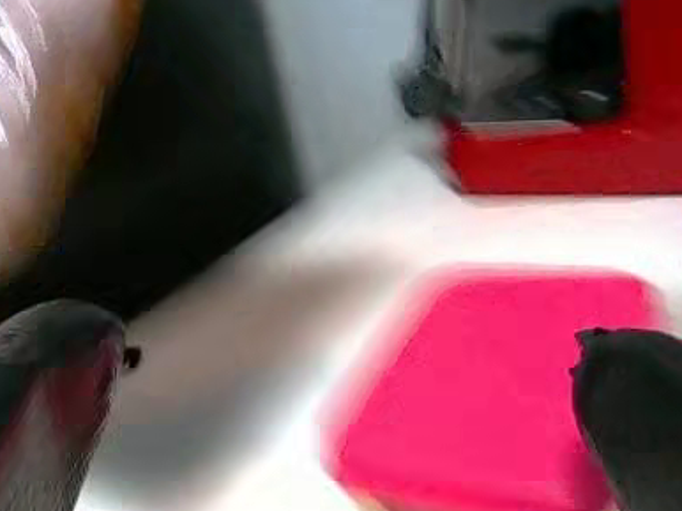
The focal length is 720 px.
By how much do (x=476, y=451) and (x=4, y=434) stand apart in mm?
104

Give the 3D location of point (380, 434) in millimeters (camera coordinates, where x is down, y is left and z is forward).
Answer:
(40, -9, 161)

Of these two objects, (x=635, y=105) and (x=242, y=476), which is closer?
(x=242, y=476)

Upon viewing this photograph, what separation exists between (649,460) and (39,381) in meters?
0.07

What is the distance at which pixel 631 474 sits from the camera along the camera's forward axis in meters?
0.09

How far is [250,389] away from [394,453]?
183 millimetres

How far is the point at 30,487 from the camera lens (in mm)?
68

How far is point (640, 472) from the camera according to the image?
0.283ft

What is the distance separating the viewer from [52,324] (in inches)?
3.28

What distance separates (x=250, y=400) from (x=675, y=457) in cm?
25.6

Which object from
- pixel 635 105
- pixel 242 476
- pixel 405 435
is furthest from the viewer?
pixel 635 105

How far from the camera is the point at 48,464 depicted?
0.239 feet

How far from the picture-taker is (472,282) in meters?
0.21

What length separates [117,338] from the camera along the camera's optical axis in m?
0.10

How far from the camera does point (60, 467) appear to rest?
77 millimetres

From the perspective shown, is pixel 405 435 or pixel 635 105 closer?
pixel 405 435

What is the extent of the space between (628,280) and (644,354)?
97mm

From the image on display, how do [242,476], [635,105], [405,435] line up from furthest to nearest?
[635,105] > [242,476] > [405,435]

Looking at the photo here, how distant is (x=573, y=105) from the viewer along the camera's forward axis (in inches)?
16.65

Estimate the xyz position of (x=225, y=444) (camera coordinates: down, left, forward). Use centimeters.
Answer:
(7.8, 4.8, 29.4)

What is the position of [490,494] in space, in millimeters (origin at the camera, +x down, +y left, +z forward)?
(44, -28, 135)
